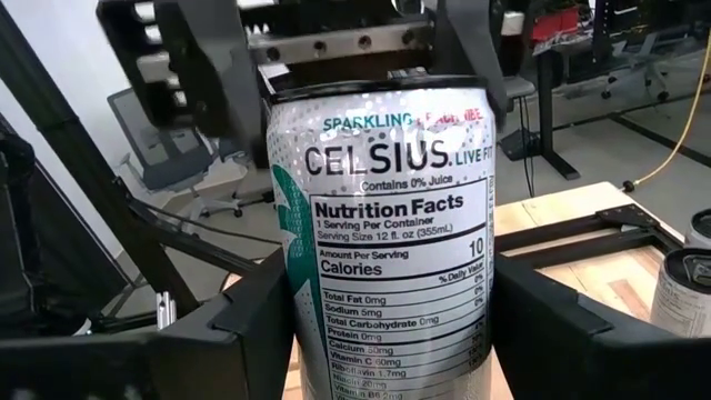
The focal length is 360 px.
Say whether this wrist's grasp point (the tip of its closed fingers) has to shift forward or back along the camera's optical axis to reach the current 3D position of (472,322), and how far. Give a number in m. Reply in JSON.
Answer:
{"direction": "back", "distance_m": 0.031}

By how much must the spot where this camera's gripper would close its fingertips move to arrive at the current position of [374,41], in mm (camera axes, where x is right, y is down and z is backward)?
(-5, -88, -50)

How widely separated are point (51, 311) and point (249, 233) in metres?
2.018

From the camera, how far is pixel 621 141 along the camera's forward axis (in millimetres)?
2351

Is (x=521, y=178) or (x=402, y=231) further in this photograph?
(x=521, y=178)

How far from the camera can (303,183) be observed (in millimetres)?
72

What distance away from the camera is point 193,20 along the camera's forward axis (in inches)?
4.87

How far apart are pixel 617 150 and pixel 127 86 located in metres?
3.583

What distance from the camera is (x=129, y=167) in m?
2.683

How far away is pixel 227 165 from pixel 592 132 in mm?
2897

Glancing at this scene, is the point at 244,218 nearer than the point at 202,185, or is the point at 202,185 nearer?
the point at 244,218

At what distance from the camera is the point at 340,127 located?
2.65 inches

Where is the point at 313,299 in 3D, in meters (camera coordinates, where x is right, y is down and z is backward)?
(-0.011, 0.022, -0.078)

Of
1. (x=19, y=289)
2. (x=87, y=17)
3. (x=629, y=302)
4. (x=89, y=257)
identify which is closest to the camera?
(x=629, y=302)

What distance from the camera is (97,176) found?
462 mm

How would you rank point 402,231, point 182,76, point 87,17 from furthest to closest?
point 87,17 > point 182,76 > point 402,231

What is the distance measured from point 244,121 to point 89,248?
2668mm

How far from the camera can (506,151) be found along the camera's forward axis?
2552mm

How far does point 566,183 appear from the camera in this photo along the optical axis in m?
2.103

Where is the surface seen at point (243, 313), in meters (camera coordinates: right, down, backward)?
(-0.022, 0.021, -0.065)

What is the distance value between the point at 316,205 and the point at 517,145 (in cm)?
273.4

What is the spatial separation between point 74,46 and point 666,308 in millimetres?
3321

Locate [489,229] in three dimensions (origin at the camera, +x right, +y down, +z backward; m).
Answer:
(0.028, 0.007, -0.080)

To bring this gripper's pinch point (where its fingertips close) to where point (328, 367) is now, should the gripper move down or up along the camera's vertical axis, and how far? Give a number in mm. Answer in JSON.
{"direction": "down", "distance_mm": 19}

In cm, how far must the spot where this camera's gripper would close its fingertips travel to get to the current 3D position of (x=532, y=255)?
51.0

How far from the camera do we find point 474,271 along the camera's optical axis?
0.077 m

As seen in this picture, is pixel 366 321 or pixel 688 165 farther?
pixel 688 165
